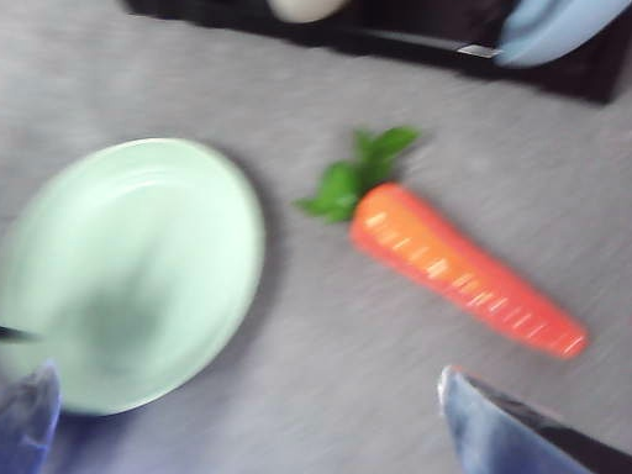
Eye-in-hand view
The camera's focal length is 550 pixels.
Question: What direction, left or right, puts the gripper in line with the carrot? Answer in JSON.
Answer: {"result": "right"}

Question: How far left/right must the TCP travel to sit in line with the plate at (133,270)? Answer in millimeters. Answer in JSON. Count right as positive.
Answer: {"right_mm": -87}

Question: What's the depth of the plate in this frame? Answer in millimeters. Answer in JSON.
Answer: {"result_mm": 403}

